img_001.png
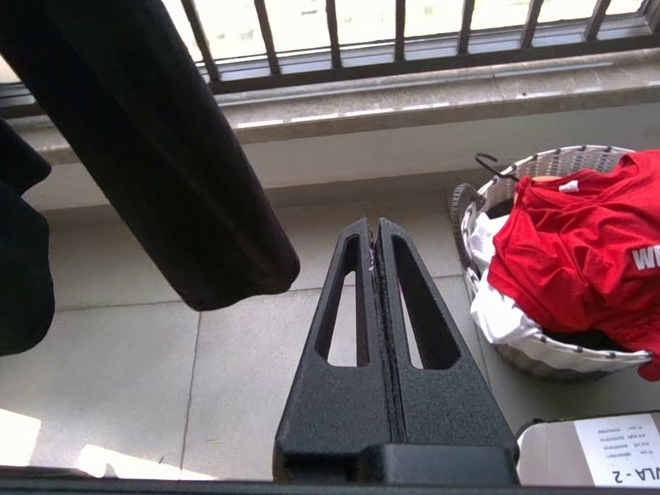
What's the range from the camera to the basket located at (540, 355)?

61.9 cm

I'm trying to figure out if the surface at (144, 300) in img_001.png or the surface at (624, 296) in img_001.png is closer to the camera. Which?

the surface at (624, 296) in img_001.png

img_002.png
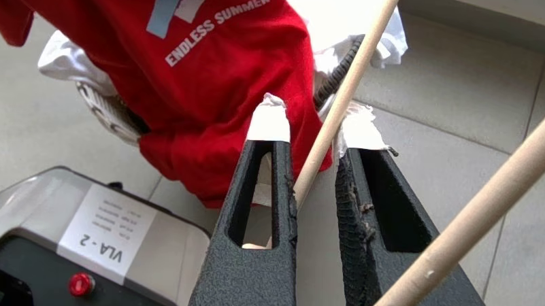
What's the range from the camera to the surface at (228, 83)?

46.4 cm

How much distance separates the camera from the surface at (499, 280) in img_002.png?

72.4 cm

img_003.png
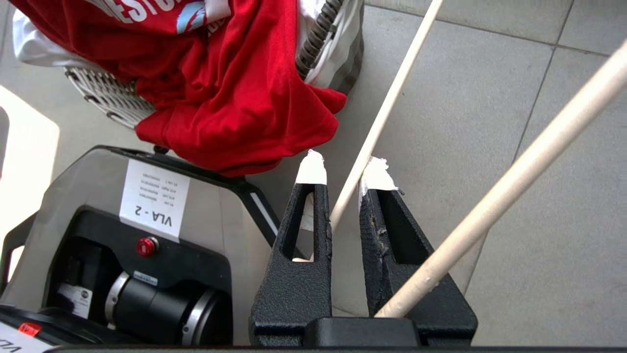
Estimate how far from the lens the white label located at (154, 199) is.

44.4 cm

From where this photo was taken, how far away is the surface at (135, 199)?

45.1 cm

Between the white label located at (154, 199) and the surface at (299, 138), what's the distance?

26.7 cm

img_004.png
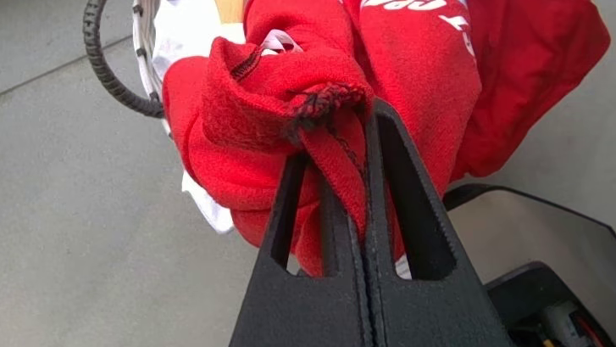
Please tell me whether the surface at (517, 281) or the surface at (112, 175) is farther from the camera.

the surface at (112, 175)

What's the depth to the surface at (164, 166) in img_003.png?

44.0 cm

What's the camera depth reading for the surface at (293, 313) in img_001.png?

96.3 cm

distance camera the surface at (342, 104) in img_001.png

90.0 cm

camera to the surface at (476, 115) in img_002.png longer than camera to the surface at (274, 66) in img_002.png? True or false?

true

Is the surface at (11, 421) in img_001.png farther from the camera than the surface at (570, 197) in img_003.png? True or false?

true

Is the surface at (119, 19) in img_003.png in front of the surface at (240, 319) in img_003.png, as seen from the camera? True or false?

true

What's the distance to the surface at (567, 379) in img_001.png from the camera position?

75.7 cm

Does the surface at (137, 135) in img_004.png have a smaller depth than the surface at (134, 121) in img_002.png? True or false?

false

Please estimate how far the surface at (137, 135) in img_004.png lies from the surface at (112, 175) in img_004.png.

6.8 cm

